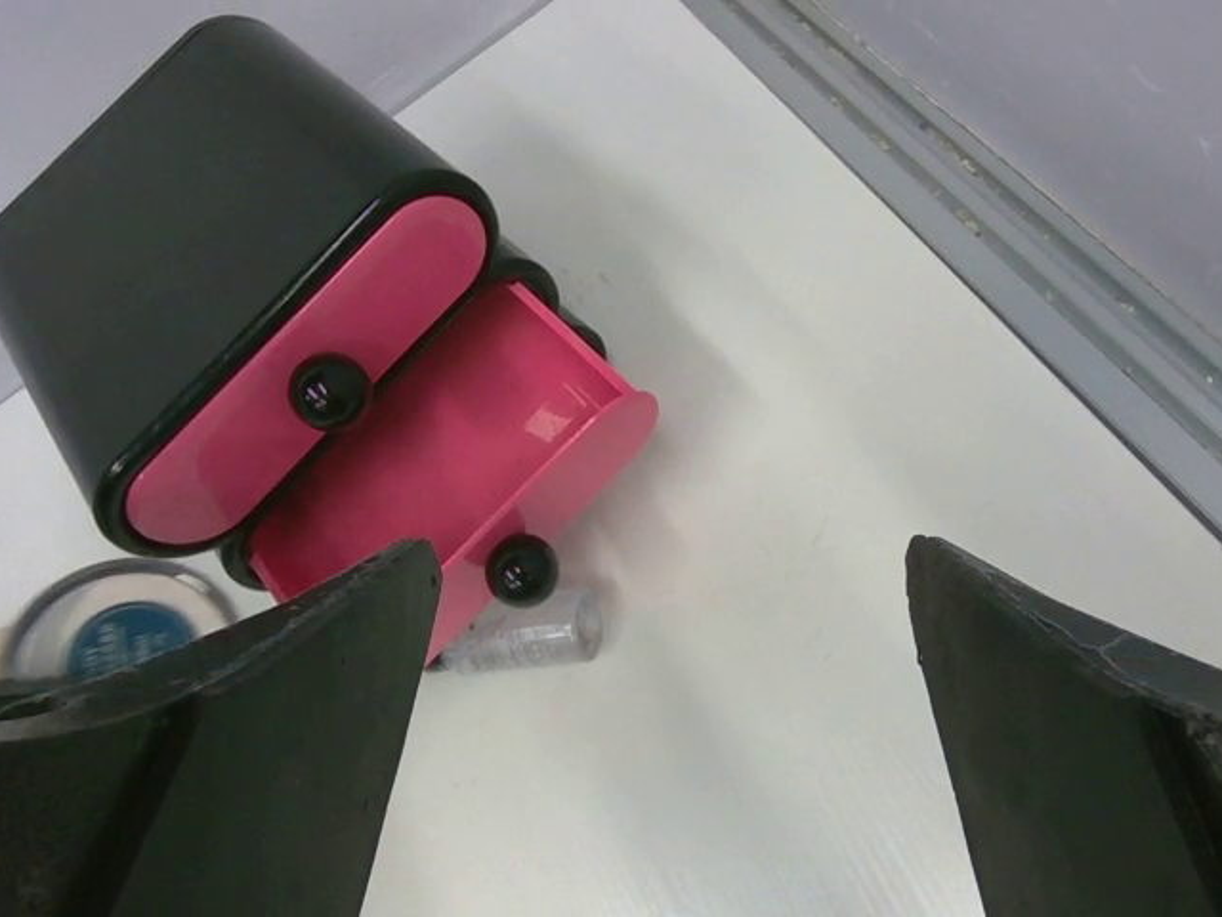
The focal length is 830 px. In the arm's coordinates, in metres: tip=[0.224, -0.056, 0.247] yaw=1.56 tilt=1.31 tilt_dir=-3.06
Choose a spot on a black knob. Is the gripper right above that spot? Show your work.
Black knob: pixel (524, 564)
Where the gripper would land: (849, 709)
Gap right in the image ≈ -0.113 m
Gap up in the image ≈ 0.050 m
Image right, in the arm's axes = (cos(yaw), sin(yaw)) = (cos(1.56), sin(1.56)) = (0.011, 1.000)
Image up, in the arm's axes = (-sin(yaw), cos(yaw)) = (-1.000, 0.011)
Move = gap right × image right + gap up × image up = -0.113 × (0.011, 1.000) + 0.050 × (-1.000, 0.011) = (-0.051, -0.112) m
Goal = tip + move = (0.224, -0.056) + (-0.051, -0.112) = (0.173, -0.168) m
Distance to move = √((-0.051)² + (-0.112)²) = 0.123 m
Lined up (within 0.02 m)? 0.123 ≥ 0.02, so no
